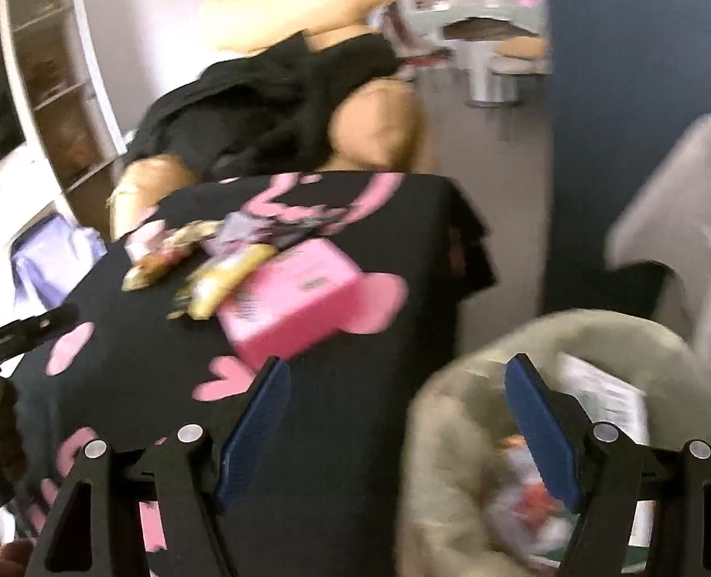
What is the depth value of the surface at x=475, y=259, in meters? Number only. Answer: 0.558
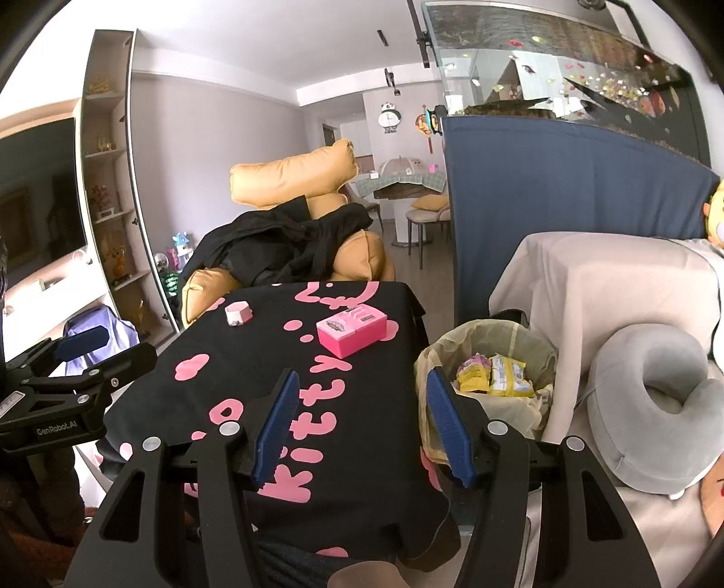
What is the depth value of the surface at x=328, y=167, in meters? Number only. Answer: 1.203
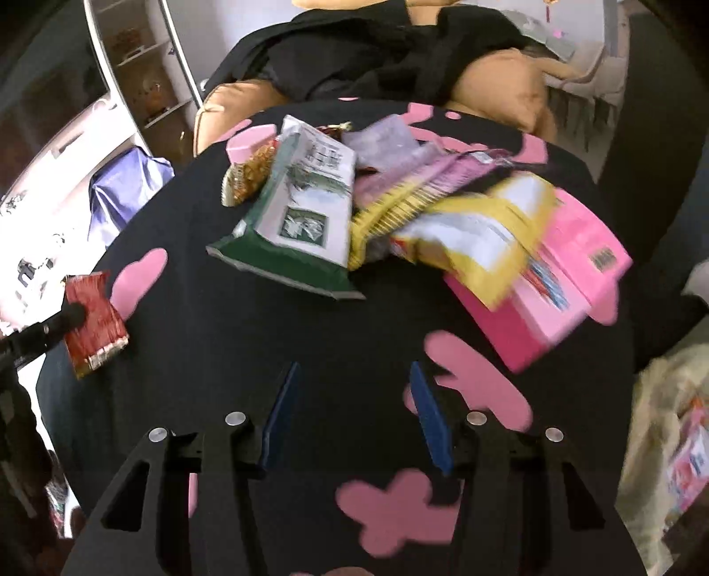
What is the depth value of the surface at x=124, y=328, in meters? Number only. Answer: 0.156
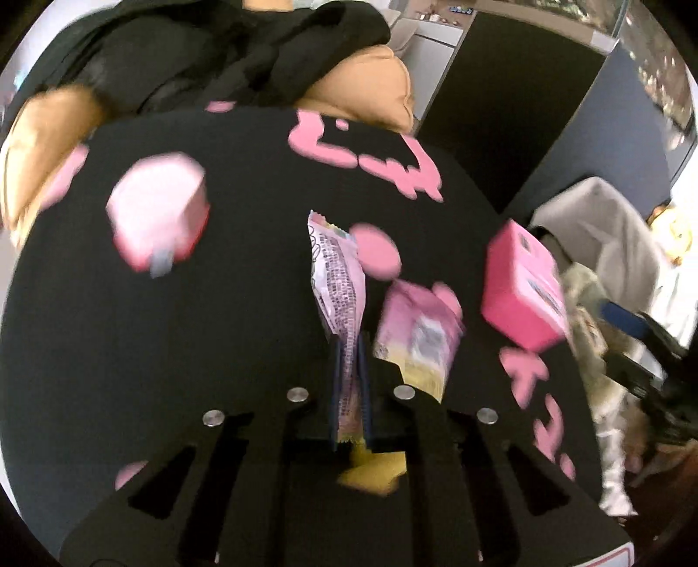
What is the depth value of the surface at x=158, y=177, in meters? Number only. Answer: 0.130
